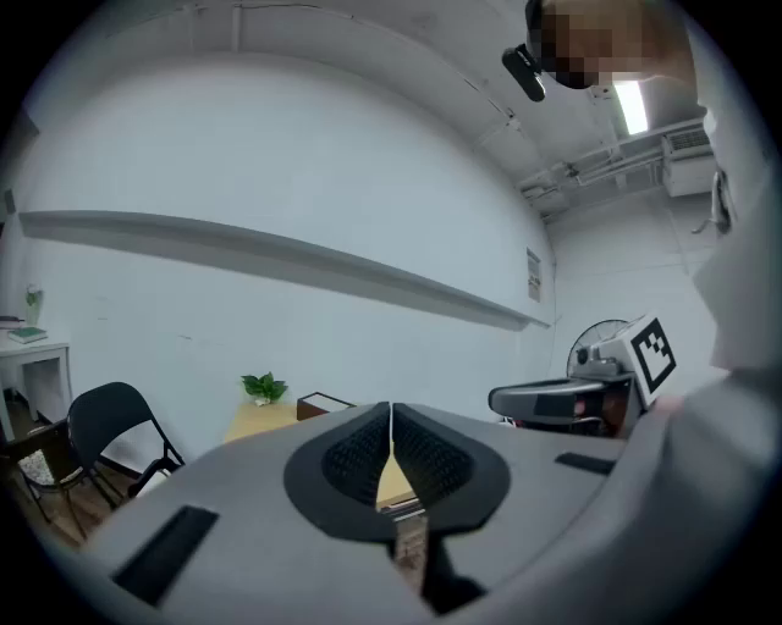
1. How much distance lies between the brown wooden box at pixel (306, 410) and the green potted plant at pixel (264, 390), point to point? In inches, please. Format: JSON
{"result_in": 9.1}
